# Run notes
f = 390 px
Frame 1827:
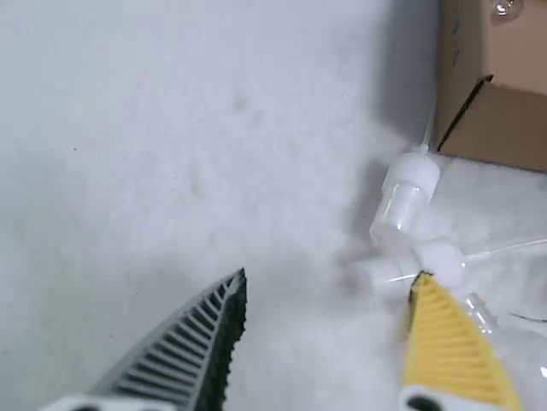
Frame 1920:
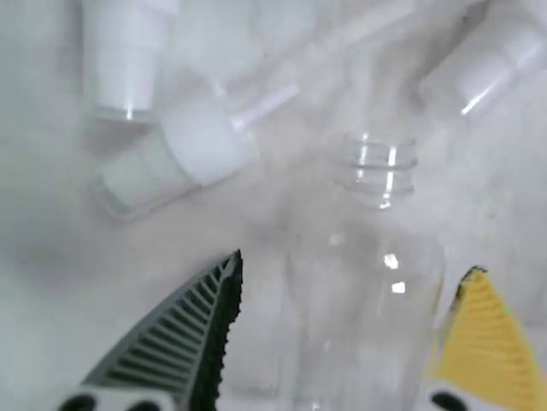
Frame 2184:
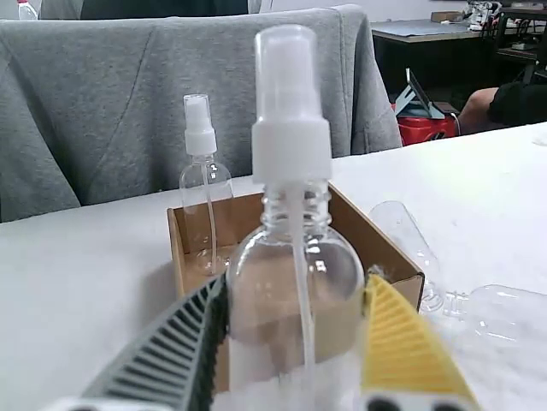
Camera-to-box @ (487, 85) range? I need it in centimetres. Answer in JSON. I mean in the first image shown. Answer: {"result_cm": 15.1}
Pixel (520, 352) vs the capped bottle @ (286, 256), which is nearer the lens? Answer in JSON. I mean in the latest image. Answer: {"result": "capped bottle @ (286, 256)"}
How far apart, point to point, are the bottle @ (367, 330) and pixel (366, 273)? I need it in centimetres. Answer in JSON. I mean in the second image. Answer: {"result_cm": 2.3}
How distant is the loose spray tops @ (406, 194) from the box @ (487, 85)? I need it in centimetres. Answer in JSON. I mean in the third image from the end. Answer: {"result_cm": 5.2}
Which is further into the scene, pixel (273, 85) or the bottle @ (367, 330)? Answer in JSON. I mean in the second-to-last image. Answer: {"result": "bottle @ (367, 330)"}
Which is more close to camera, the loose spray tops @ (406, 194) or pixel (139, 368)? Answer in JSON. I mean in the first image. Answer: {"result": "pixel (139, 368)"}
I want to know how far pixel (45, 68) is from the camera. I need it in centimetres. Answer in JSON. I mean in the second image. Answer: {"result_cm": 11.0}
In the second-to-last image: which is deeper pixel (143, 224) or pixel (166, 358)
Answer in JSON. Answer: {"result": "pixel (143, 224)"}
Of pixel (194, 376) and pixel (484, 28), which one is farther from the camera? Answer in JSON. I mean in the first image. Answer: {"result": "pixel (484, 28)"}
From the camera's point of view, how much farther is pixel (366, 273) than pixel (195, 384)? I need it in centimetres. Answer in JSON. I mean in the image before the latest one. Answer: {"result_cm": 5.0}
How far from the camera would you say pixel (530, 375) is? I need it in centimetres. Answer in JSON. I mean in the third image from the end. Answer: {"result_cm": 15.1}
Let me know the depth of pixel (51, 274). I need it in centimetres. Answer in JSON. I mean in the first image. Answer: {"result_cm": 17.0}
